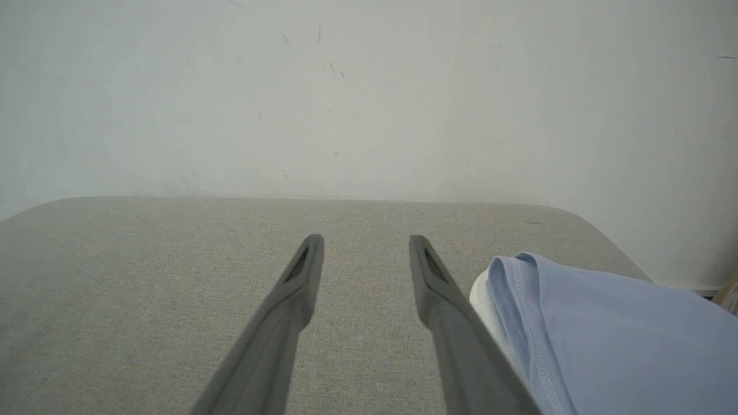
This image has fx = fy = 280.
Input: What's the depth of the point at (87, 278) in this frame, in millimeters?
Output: 321 millimeters
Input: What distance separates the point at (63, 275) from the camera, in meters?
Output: 0.326 meters
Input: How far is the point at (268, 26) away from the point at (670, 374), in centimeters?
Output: 64.9 centimeters
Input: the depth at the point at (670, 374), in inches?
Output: 6.7 inches
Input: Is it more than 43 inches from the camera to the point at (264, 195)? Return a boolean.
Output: false
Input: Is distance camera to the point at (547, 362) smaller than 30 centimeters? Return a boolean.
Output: true
